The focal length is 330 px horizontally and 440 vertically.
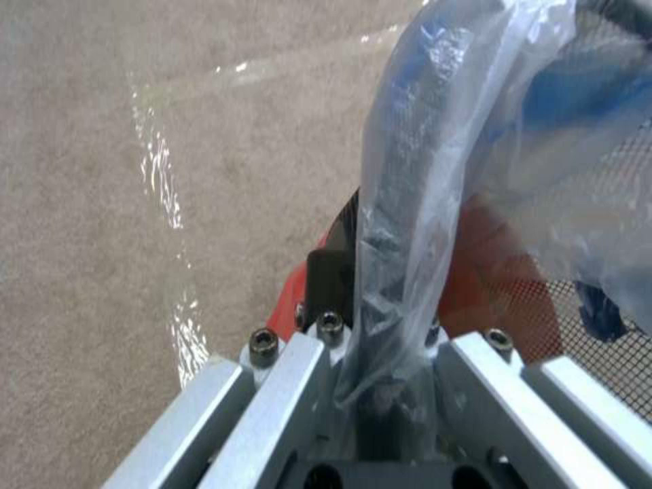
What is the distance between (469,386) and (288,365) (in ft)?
0.143

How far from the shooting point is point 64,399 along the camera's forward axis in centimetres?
37.0

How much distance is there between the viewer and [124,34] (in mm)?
594

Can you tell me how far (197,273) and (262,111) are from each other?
24.2cm

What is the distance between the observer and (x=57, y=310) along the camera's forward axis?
15.83 inches

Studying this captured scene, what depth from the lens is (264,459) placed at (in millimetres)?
60

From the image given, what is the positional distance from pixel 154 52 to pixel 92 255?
310 mm

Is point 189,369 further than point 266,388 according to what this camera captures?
Yes

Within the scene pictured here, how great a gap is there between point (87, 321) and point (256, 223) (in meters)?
0.227

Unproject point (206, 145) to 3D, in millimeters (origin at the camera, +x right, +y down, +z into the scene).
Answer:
(-191, -120, 526)

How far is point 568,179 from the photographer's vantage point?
14.3 cm

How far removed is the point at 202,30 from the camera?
0.624 metres

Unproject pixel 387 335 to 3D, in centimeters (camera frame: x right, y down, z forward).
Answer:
(1.7, 1.9, 9.2)

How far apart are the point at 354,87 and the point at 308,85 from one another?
85mm

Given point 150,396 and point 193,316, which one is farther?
point 193,316

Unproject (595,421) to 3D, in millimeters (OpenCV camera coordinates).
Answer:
(54, 26, 66)

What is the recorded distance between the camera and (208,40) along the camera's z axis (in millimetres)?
615

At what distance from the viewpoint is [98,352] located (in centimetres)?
39.2

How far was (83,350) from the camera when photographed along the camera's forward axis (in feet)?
1.279

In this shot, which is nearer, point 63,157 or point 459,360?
point 459,360

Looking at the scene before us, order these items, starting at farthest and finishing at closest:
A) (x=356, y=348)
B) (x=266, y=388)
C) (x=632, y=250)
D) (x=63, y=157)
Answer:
(x=63, y=157)
(x=632, y=250)
(x=356, y=348)
(x=266, y=388)

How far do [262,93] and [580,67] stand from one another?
20.52 inches

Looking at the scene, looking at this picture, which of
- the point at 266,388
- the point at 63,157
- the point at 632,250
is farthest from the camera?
the point at 63,157
